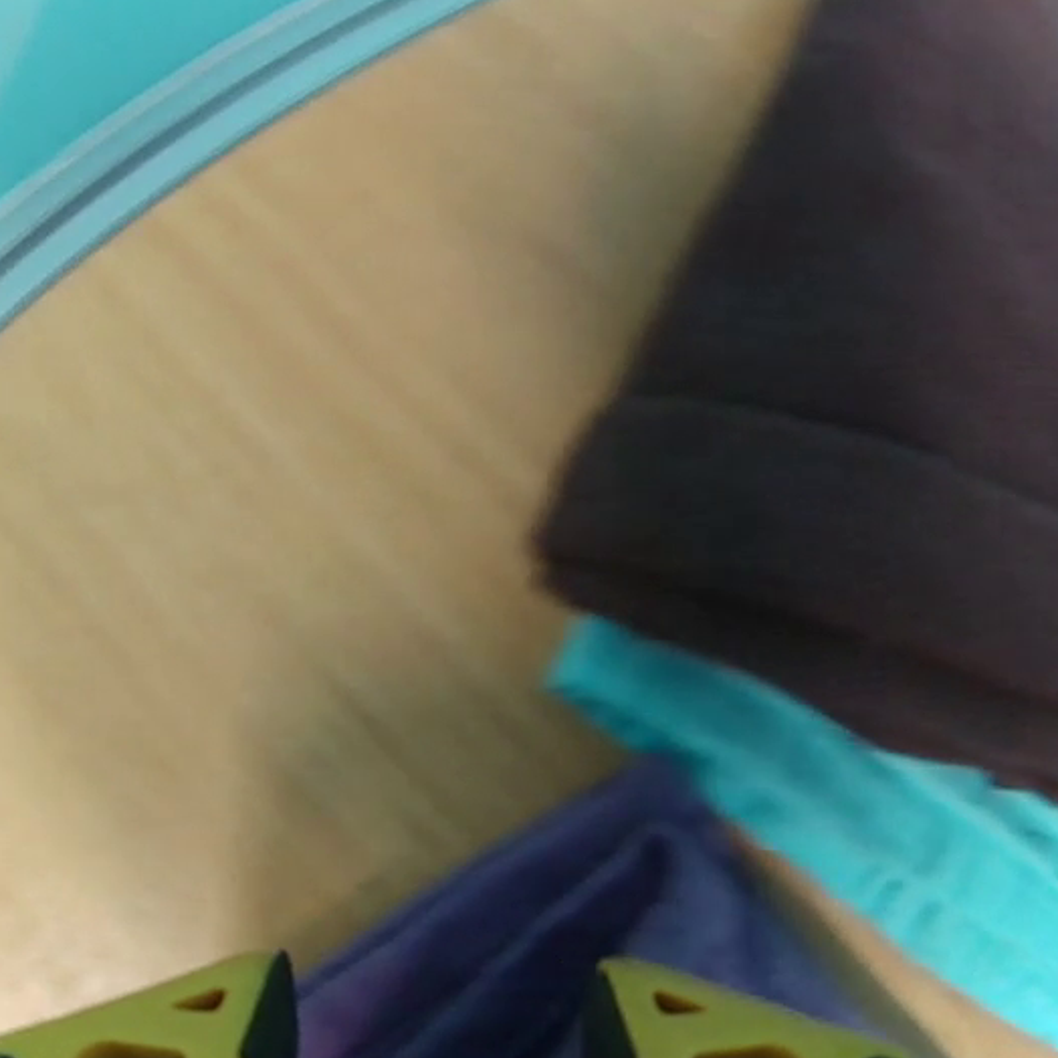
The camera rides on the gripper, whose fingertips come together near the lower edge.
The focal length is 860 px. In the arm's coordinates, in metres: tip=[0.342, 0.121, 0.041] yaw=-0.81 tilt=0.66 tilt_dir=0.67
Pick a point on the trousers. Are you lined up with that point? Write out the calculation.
Trousers: pixel (501, 931)
Spot straight below the gripper: (450, 945)
Offset right in the image ≈ 0.008 m
Offset up in the image ≈ 0.002 m
Image right, in the arm's axes = (cos(yaw), sin(yaw)) = (cos(-0.81), sin(-0.81)) = (0.689, -0.724)
Image up, in the arm's axes = (-sin(yaw), cos(yaw)) = (0.724, 0.689)
Move = offset right × image right + offset up × image up = 0.008 × (0.689, -0.724) + 0.002 × (0.724, 0.689) = (0.007, -0.004) m
Goal = tip + move = (0.342, 0.121) + (0.007, -0.004) = (0.349, 0.117) m
Length of the move = √(0.007² + (-0.004)²) = 0.008 m
Lined up (within 0.02 m)? 0.008 < 0.02, so yes
